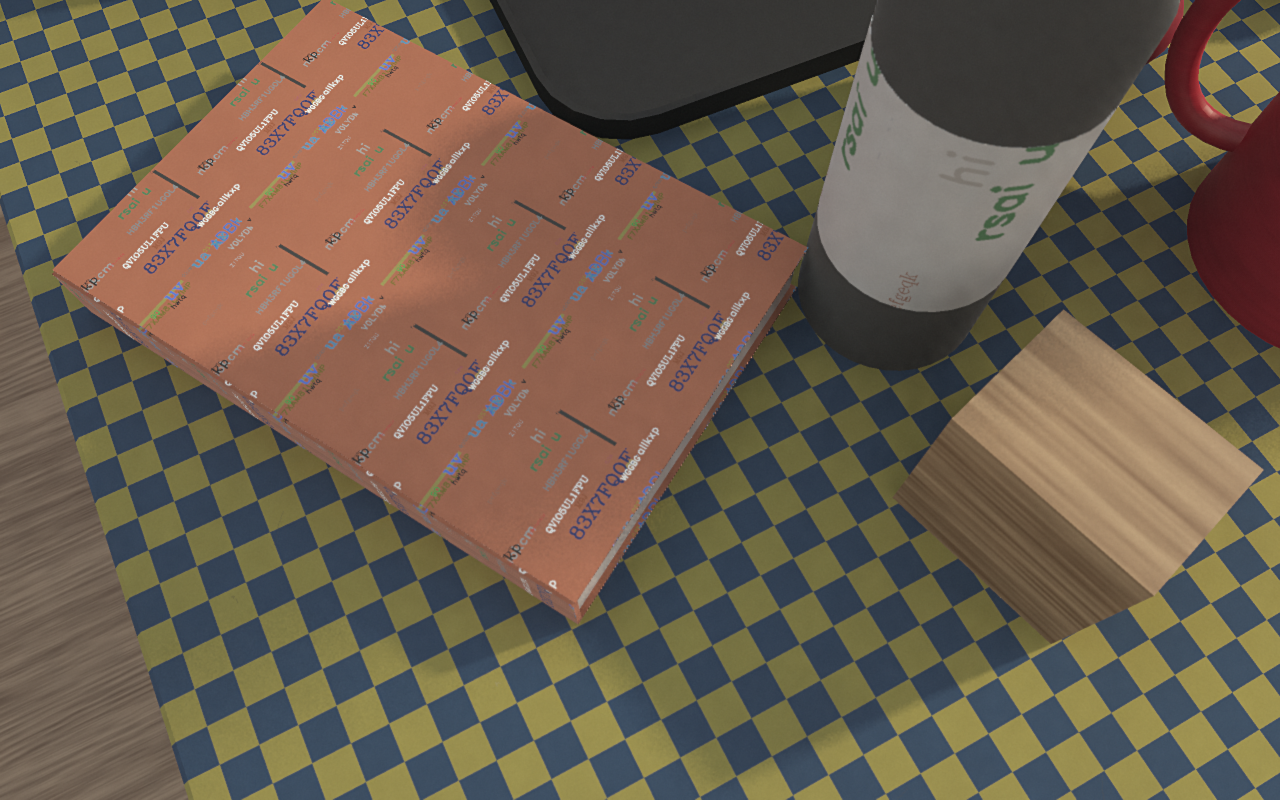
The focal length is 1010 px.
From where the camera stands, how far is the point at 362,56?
0.35 meters

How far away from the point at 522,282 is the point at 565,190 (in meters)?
0.04

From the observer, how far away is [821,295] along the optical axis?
1.032 feet

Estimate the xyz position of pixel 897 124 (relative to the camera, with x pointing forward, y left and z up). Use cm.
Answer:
(23.3, -5.9, 6.4)

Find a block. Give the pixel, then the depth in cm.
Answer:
(1074,482), 24.5 cm

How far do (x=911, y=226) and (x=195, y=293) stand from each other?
0.21 metres

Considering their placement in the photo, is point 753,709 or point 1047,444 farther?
point 753,709

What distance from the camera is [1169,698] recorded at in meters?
0.29

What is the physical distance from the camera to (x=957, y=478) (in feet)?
0.89

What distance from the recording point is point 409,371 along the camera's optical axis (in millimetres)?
298

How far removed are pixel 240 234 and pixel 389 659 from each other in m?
0.14

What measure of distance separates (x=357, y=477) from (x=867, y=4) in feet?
0.85

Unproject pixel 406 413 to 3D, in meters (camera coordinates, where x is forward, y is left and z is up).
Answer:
(0.293, 0.068, -0.004)

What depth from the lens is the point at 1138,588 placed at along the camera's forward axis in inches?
9.33

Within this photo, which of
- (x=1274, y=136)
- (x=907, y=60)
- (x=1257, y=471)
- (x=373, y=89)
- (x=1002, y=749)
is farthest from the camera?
(x=373, y=89)

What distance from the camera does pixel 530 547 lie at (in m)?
0.28

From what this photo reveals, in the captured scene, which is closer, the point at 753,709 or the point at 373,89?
the point at 753,709

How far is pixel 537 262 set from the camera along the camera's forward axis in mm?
313
